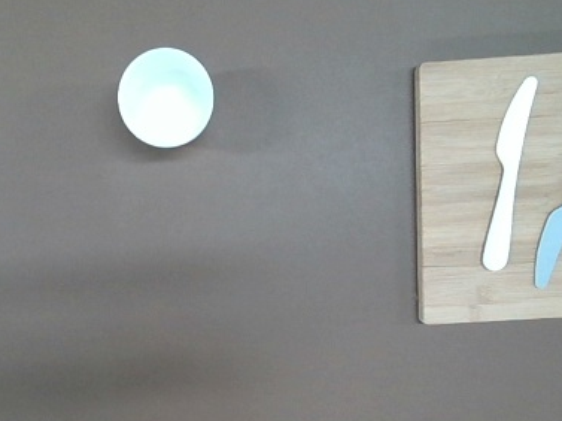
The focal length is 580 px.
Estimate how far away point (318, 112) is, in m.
0.531
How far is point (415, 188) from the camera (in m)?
0.539
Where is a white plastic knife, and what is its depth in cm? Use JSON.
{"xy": [510, 138], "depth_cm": 51.4}
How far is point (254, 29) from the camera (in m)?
0.522
